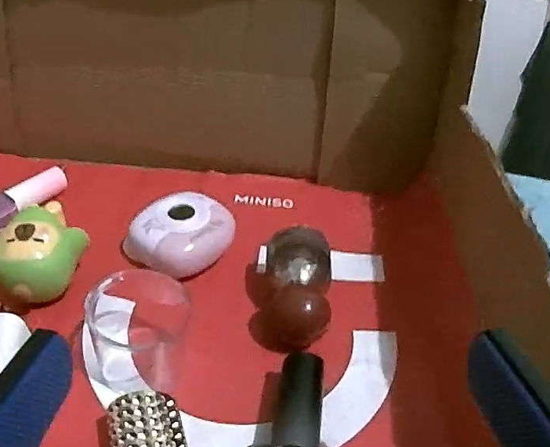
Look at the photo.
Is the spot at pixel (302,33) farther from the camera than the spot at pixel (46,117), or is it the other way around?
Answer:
I'd go with the spot at pixel (46,117).
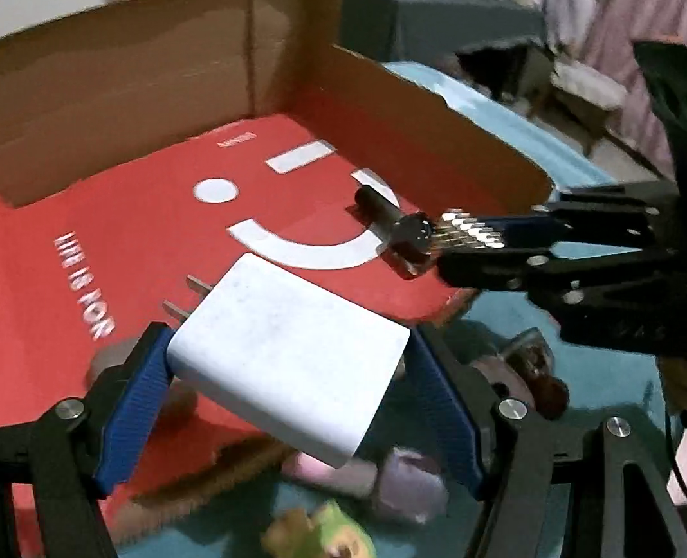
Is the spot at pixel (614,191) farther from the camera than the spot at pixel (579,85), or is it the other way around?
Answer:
I'd go with the spot at pixel (579,85).
